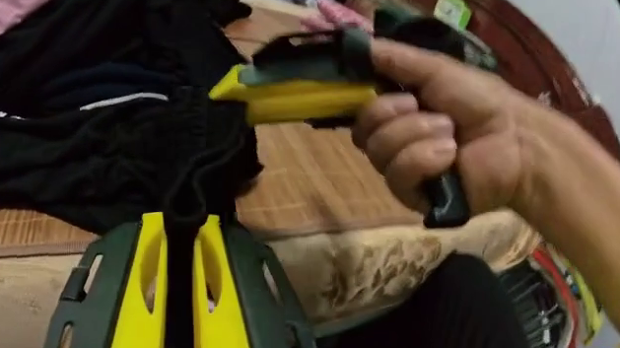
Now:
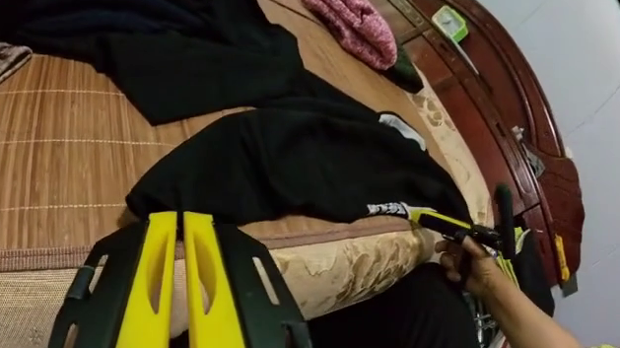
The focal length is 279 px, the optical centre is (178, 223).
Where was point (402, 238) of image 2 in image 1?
[404, 228]
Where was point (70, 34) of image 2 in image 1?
[72, 106]
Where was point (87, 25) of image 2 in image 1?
[83, 98]
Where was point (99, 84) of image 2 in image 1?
hidden
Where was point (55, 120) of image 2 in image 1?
hidden
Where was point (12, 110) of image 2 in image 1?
hidden
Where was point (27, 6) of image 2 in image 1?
[39, 91]
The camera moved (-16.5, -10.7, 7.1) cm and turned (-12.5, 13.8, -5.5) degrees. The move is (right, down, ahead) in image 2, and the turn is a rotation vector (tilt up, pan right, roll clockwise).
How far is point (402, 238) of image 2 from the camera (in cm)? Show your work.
Match in image 1: (404, 228)
Lens distortion: too large to triangulate
Depth ≈ 55.8 cm
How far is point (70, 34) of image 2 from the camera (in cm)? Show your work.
Match in image 1: (72, 106)
Lens distortion: too large to triangulate
Depth ≈ 38.1 cm
